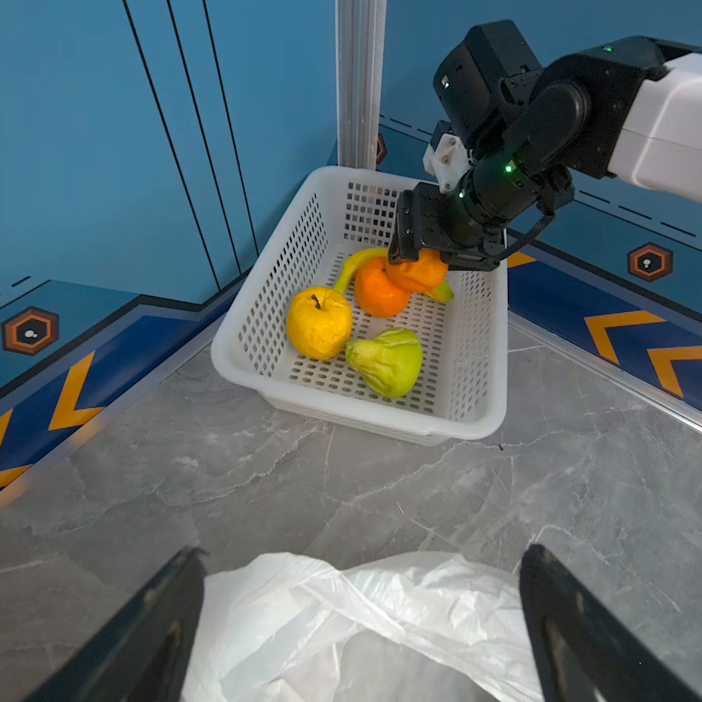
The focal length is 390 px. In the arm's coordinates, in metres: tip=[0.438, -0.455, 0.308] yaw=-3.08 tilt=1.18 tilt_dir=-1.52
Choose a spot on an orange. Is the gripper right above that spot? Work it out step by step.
Orange: pixel (383, 298)
Spot straight below the gripper: (346, 666)
Error right in the picture ≈ 0.036 m
Error up in the picture ≈ 0.329 m
Picture right, in the arm's axes = (cos(yaw), sin(yaw)) = (cos(-3.08), sin(-3.08)) = (-0.998, -0.062)
Picture up, in the arm's axes = (-sin(yaw), cos(yaw)) = (0.062, -0.998)
Move = error right · picture right + error up · picture up = 0.036 · (-0.998, -0.062) + 0.329 · (0.062, -0.998) = (-0.016, -0.331) m
Target = tip + move = (0.438, -0.455) + (-0.016, -0.331) = (0.422, -0.786) m
Length of the move = √((-0.016)² + (-0.331)²) = 0.331 m
Lined up (within 0.02 m)? 0.331 ≥ 0.02, so no
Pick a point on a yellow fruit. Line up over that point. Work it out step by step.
Yellow fruit: pixel (320, 315)
Spot straight below the gripper: (346, 666)
Error right in the picture ≈ -0.035 m
Error up in the picture ≈ 0.277 m
Picture right, in the arm's axes = (cos(yaw), sin(yaw)) = (cos(-3.08), sin(-3.08)) = (-0.998, -0.062)
Picture up, in the arm's axes = (-sin(yaw), cos(yaw)) = (0.062, -0.998)
Move = error right · picture right + error up · picture up = -0.035 · (-0.998, -0.062) + 0.277 · (0.062, -0.998) = (0.052, -0.274) m
Target = tip + move = (0.438, -0.455) + (0.052, -0.274) = (0.490, -0.729) m
Length of the move = √(0.052² + (-0.274)²) = 0.279 m
Lined up before moving (within 0.02 m)? 0.279 ≥ 0.02, so no
